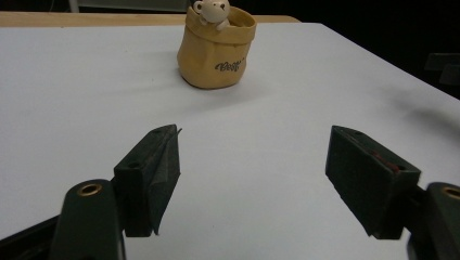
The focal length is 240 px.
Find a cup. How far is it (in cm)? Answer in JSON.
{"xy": [216, 50], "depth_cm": 25.0}
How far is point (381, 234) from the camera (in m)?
0.073
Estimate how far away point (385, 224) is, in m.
0.072
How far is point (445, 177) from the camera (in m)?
0.273
